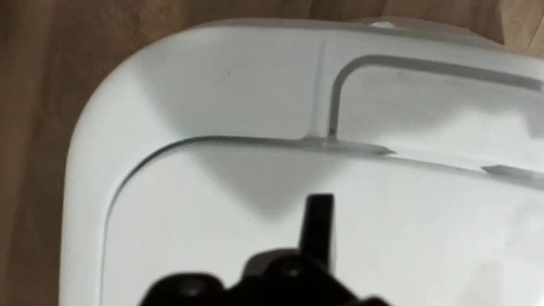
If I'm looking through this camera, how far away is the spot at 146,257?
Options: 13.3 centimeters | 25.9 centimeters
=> 25.9 centimeters
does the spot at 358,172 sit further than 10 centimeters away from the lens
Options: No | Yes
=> Yes
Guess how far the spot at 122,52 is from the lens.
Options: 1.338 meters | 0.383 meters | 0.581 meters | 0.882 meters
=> 0.882 meters
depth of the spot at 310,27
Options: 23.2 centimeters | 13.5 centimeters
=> 23.2 centimeters
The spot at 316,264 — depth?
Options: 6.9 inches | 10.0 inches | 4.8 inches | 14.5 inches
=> 4.8 inches
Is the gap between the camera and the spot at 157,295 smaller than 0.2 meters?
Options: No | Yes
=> Yes
